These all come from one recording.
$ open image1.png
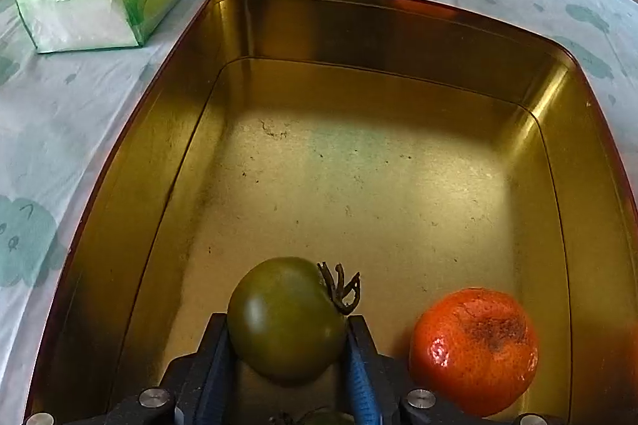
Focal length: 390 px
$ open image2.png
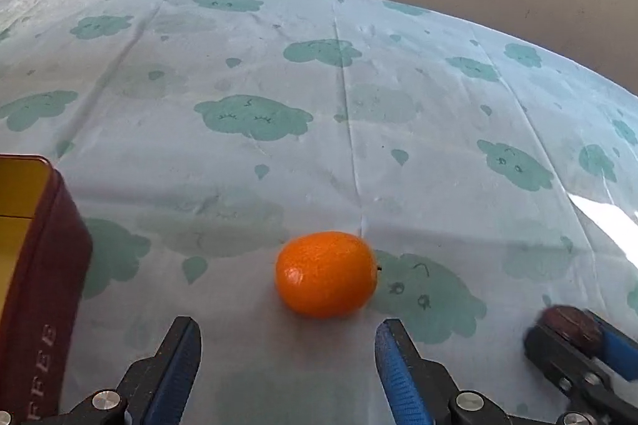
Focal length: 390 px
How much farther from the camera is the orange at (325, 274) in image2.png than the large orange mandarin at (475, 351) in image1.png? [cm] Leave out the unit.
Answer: 4.8
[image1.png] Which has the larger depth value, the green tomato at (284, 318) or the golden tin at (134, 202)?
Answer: golden tin
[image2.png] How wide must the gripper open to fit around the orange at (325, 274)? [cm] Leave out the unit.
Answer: 4.1
